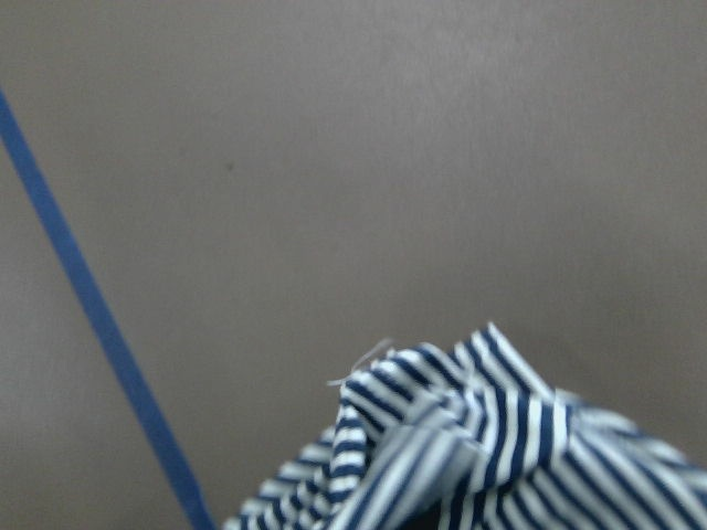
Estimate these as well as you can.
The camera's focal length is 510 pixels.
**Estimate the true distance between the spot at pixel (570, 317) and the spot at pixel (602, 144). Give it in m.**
The distance is about 0.056 meters.

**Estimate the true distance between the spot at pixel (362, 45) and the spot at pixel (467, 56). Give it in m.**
The distance is about 0.038 meters.

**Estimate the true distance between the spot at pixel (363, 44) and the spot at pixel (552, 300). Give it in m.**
The distance is about 0.111 meters.

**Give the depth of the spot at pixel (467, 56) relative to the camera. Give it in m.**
Around 0.176 meters.

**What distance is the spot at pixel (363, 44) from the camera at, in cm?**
Around 18.5 centimeters.

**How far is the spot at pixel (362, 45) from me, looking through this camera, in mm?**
It's roughly 185 millimeters from the lens.

